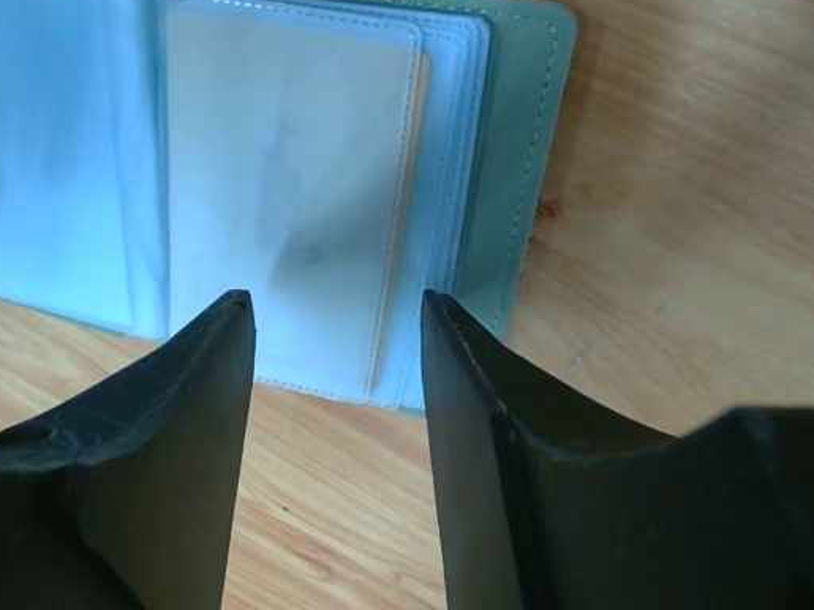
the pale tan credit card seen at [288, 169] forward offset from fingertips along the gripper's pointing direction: 2 centimetres
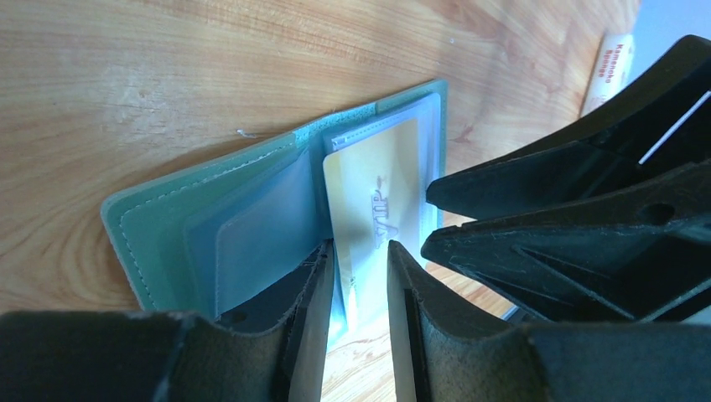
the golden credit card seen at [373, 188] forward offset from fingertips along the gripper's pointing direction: 2 centimetres
